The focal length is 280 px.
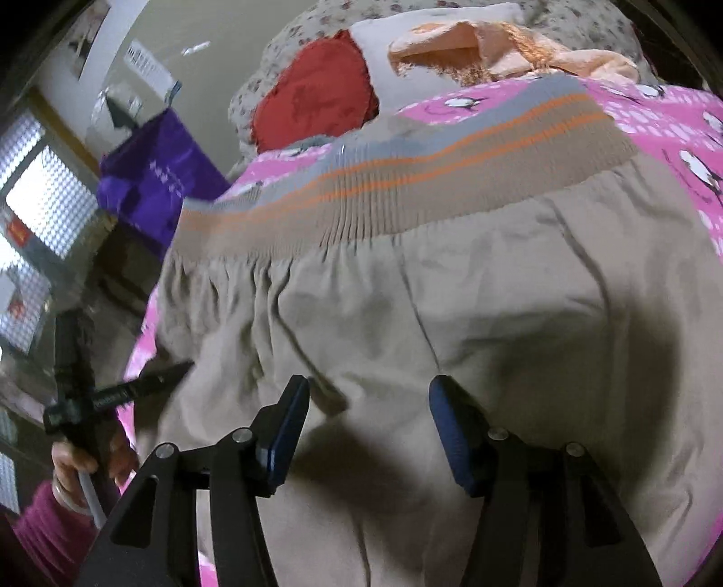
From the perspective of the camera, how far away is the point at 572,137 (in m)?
0.07

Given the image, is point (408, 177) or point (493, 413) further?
point (408, 177)

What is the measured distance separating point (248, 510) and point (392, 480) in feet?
0.21

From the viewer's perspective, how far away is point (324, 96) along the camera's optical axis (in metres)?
0.51

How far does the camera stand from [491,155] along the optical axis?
0.10 m

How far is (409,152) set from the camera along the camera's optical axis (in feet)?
0.39

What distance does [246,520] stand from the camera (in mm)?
40

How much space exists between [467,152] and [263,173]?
34.7 centimetres

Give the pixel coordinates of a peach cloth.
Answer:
(497,40)

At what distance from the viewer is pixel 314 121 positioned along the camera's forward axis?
0.55m

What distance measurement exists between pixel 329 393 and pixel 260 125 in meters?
0.77

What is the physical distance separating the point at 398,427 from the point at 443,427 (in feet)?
0.08

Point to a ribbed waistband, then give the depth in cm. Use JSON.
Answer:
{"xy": [406, 180], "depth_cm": 11.8}

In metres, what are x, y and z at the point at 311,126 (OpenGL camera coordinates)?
(-0.133, 0.439, -0.551)

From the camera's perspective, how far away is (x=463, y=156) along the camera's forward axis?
10.5 centimetres

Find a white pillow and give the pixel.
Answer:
(382, 60)

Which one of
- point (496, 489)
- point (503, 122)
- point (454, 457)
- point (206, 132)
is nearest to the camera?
point (496, 489)

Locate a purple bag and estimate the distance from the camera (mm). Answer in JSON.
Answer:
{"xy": [158, 180], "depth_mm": 442}

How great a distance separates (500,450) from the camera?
0.203ft

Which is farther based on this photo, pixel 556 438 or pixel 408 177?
pixel 408 177

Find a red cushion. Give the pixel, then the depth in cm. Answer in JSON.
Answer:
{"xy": [316, 99], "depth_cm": 51.7}

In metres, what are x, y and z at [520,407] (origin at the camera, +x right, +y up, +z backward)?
(0.057, -0.036, -0.087)

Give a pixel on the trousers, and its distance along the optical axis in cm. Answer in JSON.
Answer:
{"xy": [452, 316], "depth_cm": 10.8}
